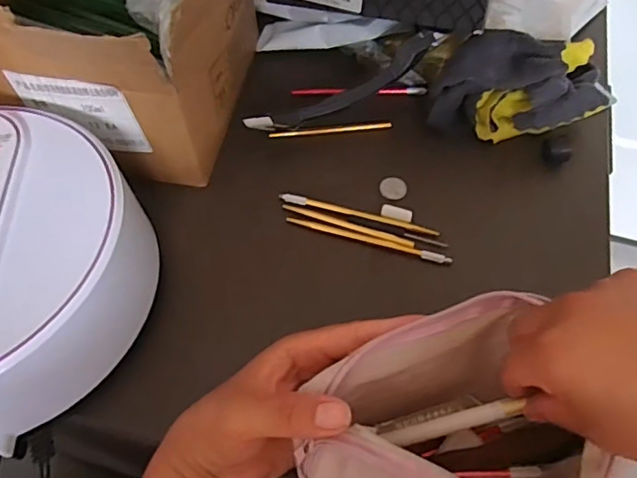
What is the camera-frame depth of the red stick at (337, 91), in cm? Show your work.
Opposite edges: (290, 91), (426, 91)
Real span across the view ≈ 12.8 cm
Apparent span = 426 - 290 = 136 px
Focal length ≈ 540 px
Distance = focal length × real span / apparent span = 540 × 12.8 / 136 = 50.8 cm
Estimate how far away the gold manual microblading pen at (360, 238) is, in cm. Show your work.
Opposite edges: (285, 219), (452, 262)
Real span across the view ≈ 13.3 cm
Apparent span = √((452 - 285)² + (262 - 219)²) = 172 px
Distance = focal length × real span / apparent span = 540 × 13.3 / 172 = 41.8 cm
